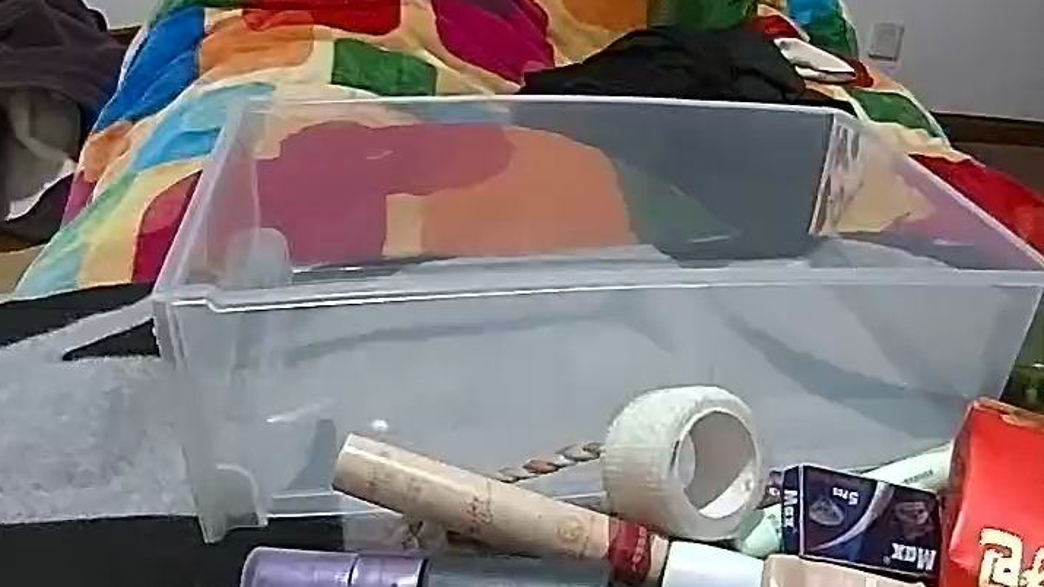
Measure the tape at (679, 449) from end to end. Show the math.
True size ≈ 3.7 cm
Endpoints: (683, 387), (683, 538)
Size in pixels = 538 - 387 = 151 px
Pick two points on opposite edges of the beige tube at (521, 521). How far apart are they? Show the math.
True size ≈ 8.2 cm
Endpoints: (336, 462), (663, 567)
Size in pixels = sqrt((663 - 336)^2 + (567 - 462)^2) = 343 px
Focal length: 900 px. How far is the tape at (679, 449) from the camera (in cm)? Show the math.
Depth = focal length * true size / size in pixels = 900 * 3.7 / 151 = 22.1 cm
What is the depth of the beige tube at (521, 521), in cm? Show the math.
Depth = focal length * true size / size in pixels = 900 * 8.2 / 343 = 21.5 cm
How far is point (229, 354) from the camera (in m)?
0.20
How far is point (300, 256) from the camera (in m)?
0.36
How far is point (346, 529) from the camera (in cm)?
23.8
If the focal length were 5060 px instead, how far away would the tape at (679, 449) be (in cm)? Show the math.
Depth = focal length * true size / size in pixels = 5060 * 3.7 / 151 = 124.0 cm
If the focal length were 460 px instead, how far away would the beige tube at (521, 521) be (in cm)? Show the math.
Depth = focal length * true size / size in pixels = 460 * 8.2 / 343 = 11.0 cm
